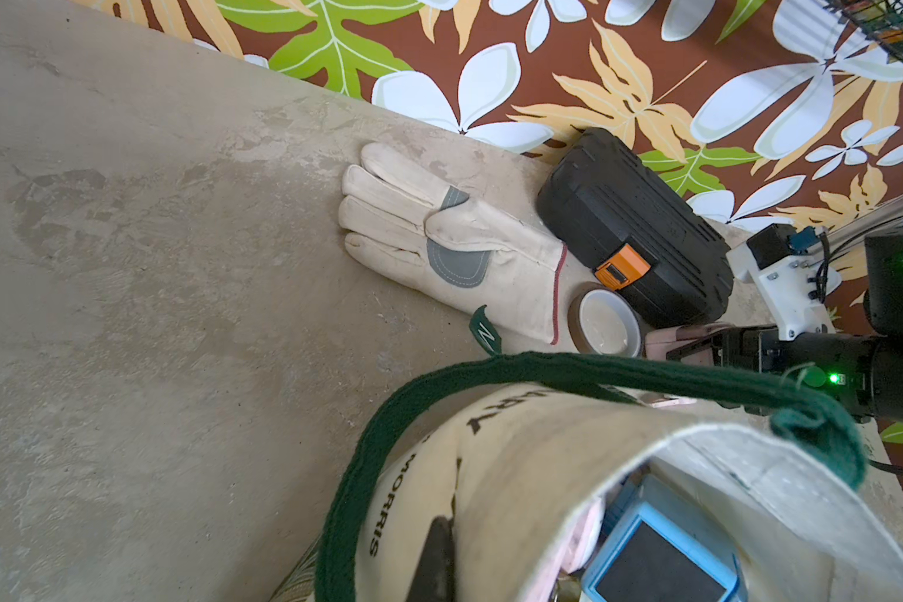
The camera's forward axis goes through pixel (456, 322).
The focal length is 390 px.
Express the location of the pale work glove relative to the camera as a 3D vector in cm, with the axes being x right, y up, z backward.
(-1.5, 7.4, -38.9)
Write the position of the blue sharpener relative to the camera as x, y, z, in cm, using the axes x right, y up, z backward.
(9.6, -11.3, -18.2)
